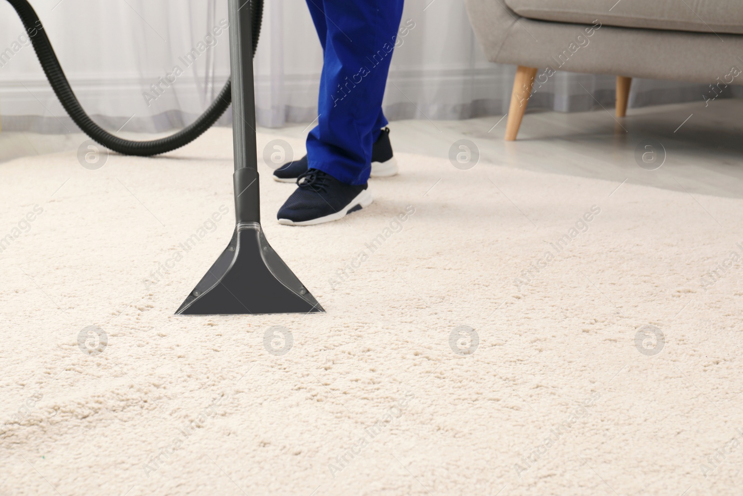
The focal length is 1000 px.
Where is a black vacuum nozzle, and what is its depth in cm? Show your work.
Position in the image: (248, 280)
Edges: (196, 285), (299, 280)
Size in pixels = √((299 − 196)² + (285 − 280)²) = 103 px
True size ≈ 15.2 cm
Depth = focal length × true size / size in pixels = 1000 × 15.2 / 103 = 147.6 cm
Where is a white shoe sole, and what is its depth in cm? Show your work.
Position in the image: (375, 170)
Edges: (274, 179), (397, 167)
Size in pixels = √((397 − 274)² + (179 − 167)²) = 124 px
True size ≈ 26.8 cm
Depth = focal length × true size / size in pixels = 1000 × 26.8 / 124 = 216.1 cm
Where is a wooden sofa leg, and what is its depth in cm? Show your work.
Position in the image: (519, 100)
Edges: (509, 141), (527, 67)
Size in pixels = √((527 − 509)² + (141 − 67)²) = 76 px
True size ≈ 19.5 cm
Depth = focal length × true size / size in pixels = 1000 × 19.5 / 76 = 256.6 cm
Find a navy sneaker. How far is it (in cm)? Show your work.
Position in the image: (377, 161)
Edges: (273, 173), (394, 155)
Size in pixels = √((394 − 273)² + (173 − 155)²) = 122 px
True size ≈ 26.2 cm
Depth = focal length × true size / size in pixels = 1000 × 26.2 / 122 = 214.8 cm
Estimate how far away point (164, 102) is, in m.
2.612
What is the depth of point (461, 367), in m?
1.373
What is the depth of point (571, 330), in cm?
145.9
